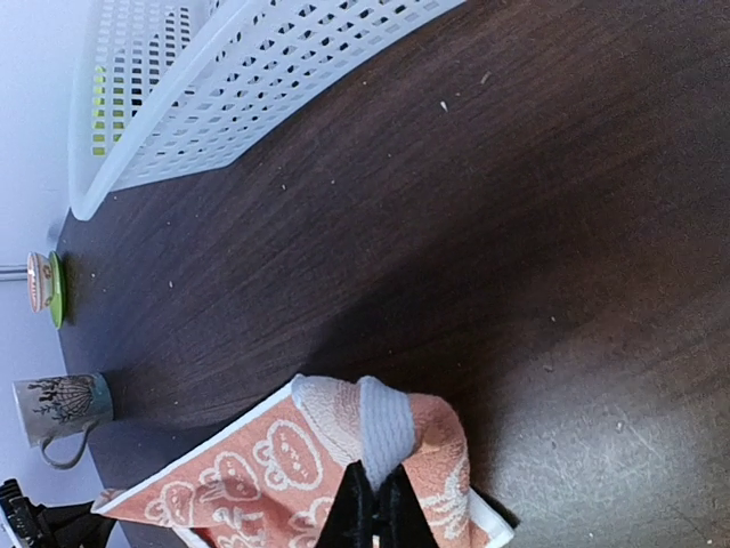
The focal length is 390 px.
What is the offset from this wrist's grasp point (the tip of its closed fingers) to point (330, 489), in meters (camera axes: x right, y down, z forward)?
(-0.027, 0.079, 0.119)

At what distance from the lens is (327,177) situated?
0.673ft

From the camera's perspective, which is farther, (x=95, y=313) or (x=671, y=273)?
(x=95, y=313)

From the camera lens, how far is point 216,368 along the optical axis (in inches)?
10.78

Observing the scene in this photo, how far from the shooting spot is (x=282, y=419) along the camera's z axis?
232mm

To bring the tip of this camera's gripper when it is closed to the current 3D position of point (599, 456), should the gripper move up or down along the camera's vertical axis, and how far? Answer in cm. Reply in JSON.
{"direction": "down", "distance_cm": 2.5}

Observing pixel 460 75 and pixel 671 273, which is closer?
pixel 671 273

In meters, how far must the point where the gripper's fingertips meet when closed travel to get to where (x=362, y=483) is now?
0.015

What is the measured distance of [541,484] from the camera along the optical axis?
0.148 meters

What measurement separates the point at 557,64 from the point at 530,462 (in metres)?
0.176

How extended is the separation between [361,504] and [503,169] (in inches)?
5.38

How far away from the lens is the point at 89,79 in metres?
0.196

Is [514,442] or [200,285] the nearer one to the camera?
[514,442]

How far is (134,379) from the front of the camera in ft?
1.239

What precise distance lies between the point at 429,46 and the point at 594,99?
0.084 meters

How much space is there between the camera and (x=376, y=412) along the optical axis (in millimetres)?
96

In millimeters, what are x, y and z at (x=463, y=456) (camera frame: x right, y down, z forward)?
(40, 79, 150)

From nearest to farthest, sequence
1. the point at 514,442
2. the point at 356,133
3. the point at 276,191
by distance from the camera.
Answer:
the point at 514,442 → the point at 356,133 → the point at 276,191

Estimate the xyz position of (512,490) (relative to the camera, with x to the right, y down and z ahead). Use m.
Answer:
(0.067, 0.104, 0.155)

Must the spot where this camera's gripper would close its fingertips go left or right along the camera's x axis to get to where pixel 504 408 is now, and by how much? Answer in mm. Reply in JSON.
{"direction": "right", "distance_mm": 58}

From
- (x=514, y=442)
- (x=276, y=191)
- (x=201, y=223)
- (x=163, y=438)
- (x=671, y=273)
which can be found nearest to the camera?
(x=671, y=273)

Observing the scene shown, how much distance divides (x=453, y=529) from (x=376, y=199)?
0.541ft

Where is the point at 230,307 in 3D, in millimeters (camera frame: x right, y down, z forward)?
(-97, 25, 257)

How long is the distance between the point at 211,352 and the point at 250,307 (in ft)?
0.214

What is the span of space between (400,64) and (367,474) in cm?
18.0

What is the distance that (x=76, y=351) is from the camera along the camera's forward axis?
1.769ft

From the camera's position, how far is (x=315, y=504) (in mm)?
220
